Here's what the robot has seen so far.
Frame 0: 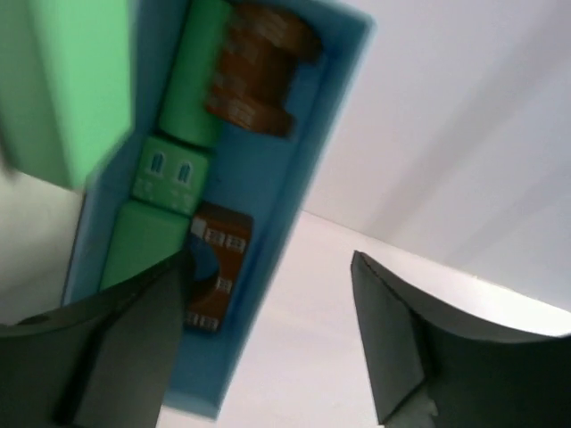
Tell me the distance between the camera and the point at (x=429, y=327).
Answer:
0.072 metres.
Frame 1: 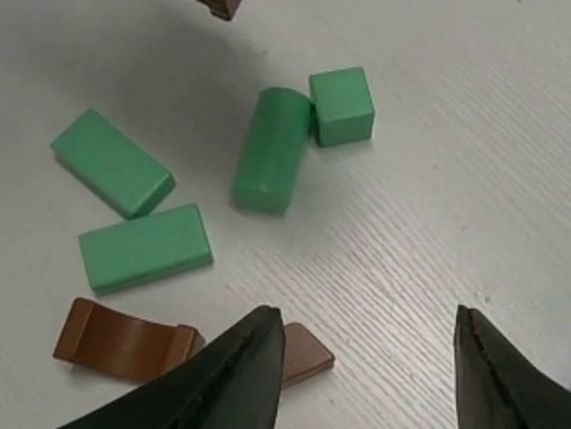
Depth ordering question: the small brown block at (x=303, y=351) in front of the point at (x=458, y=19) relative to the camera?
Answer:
Yep.
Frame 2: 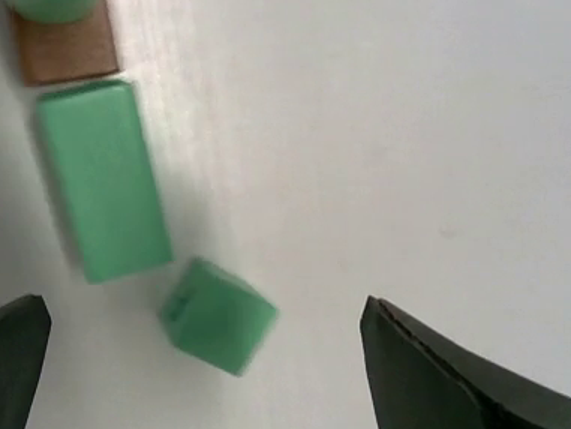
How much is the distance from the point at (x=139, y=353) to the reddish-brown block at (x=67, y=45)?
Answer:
0.118 metres.
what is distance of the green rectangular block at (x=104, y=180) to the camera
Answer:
0.179 metres.
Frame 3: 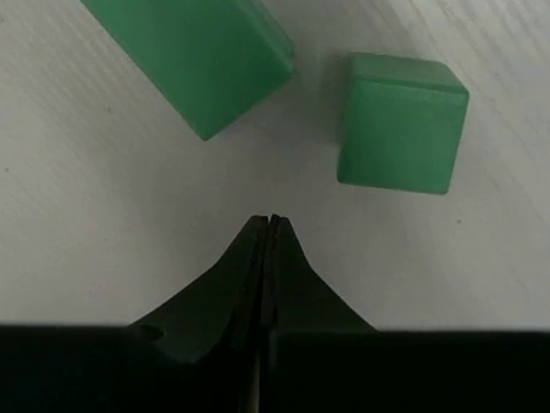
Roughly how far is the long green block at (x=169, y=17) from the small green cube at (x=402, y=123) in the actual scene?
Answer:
0.063 metres.
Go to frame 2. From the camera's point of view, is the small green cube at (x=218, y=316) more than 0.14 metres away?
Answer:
Yep.
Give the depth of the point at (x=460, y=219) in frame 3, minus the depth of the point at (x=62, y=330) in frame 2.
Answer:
-0.028 metres.
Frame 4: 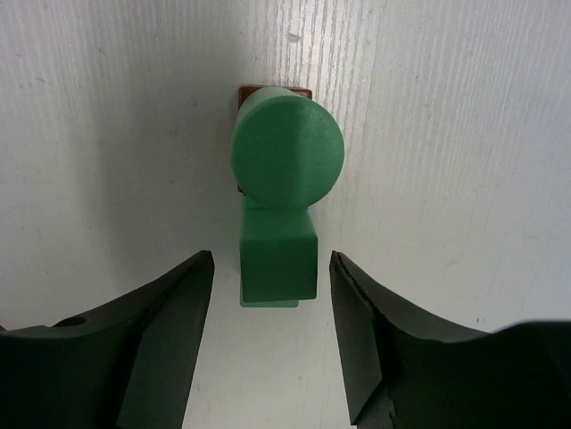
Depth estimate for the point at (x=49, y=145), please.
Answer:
0.165 metres.
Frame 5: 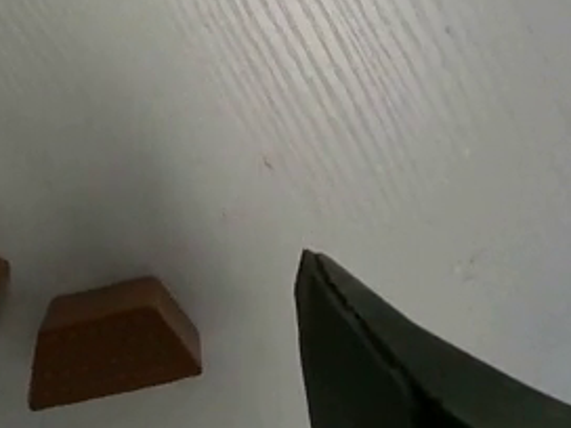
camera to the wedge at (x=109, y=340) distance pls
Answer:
0.232 metres.
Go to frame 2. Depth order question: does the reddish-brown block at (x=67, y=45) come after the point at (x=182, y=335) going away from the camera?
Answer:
Nope.
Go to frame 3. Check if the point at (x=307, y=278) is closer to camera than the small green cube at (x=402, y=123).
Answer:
Yep.
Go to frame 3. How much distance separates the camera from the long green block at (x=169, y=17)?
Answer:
0.133 metres.
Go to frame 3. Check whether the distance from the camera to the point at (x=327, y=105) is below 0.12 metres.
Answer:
Nope.
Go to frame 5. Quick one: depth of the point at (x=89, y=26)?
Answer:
0.241 metres.
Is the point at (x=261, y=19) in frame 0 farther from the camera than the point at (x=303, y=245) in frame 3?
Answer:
Nope.
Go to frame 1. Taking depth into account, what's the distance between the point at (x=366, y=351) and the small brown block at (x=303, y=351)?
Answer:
0.042 metres.
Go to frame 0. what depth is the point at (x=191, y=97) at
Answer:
0.142 metres.
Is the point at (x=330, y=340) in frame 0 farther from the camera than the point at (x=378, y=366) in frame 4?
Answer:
Yep.
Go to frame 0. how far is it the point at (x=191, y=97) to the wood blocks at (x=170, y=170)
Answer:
0.031 metres.
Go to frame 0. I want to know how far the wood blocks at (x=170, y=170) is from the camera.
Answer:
0.148 metres.
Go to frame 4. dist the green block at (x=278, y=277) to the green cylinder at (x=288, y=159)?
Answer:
0.059 metres.
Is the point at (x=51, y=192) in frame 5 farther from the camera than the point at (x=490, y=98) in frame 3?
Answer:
Yep.
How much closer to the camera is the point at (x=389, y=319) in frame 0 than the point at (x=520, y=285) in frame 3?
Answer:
0.094 metres.
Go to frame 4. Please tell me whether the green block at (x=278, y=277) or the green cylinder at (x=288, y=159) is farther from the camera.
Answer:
The green block.
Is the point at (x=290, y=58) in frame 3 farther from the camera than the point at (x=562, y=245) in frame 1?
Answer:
Nope.
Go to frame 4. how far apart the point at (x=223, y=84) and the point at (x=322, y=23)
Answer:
0.052 metres.
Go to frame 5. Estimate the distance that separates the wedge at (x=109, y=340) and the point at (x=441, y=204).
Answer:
0.112 metres.
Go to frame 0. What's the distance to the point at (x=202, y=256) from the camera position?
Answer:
0.176 metres.
